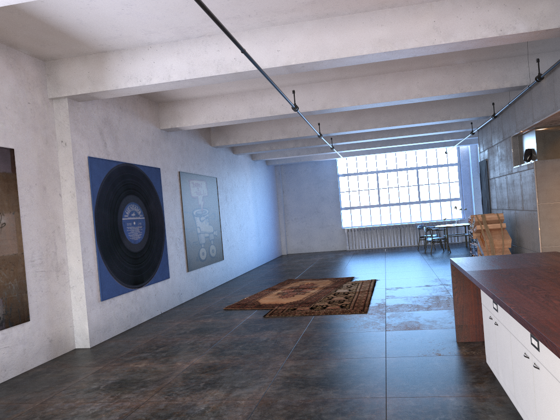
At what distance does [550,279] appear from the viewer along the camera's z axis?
12.2 feet

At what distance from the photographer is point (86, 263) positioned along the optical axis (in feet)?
22.3

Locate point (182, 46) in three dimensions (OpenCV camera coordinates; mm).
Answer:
(-1522, -2245, 6253)

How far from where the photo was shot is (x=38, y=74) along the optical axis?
6.46 metres

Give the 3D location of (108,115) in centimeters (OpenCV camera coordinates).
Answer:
(-303, -166, 765)

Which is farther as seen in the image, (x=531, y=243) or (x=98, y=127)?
(x=531, y=243)

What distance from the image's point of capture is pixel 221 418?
156 inches

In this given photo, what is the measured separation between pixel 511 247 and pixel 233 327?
5886mm

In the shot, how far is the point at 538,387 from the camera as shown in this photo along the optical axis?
284 centimetres

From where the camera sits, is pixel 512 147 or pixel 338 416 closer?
pixel 338 416

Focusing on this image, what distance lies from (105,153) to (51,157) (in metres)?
1.00

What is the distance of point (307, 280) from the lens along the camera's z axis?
11.3 meters

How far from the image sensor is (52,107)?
21.9ft

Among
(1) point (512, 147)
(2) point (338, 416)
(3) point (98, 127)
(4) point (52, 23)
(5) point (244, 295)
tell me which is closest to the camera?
(2) point (338, 416)

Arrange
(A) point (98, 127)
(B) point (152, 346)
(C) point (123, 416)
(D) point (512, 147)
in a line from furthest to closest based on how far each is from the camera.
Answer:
(D) point (512, 147) → (A) point (98, 127) → (B) point (152, 346) → (C) point (123, 416)

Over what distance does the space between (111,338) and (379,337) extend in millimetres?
3986

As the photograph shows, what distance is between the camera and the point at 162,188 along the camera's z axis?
9.30 metres

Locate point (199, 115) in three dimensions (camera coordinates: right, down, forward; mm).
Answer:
(-1928, -2017, 9261)

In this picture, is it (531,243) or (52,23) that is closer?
(52,23)

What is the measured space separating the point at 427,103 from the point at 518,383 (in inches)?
352

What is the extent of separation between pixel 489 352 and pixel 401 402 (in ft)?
3.10

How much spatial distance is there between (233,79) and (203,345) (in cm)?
353

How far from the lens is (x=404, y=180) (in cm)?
1873
